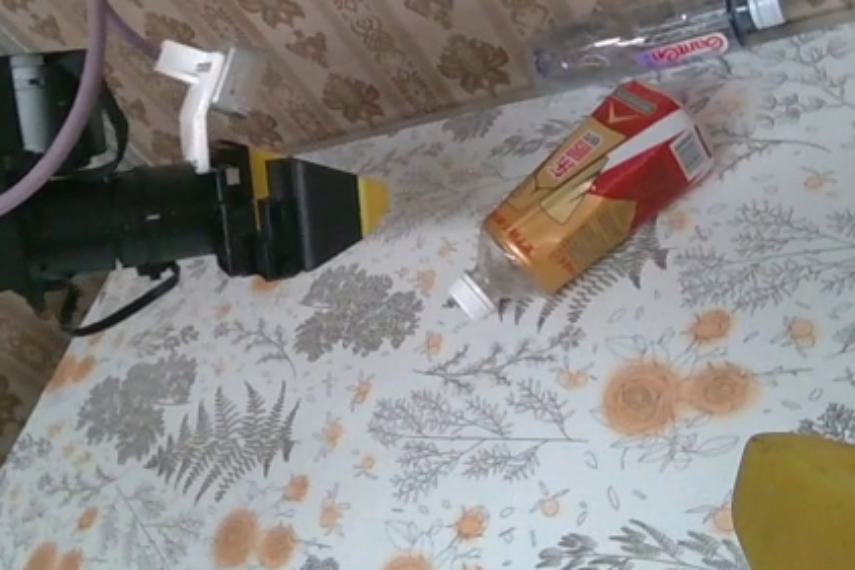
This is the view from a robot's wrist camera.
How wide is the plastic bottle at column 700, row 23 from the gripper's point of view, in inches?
Around 2.0 in across.
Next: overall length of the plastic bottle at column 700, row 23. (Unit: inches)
Best guess, 6.9 in.
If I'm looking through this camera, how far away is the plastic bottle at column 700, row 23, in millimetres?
Its depth is about 549 mm.
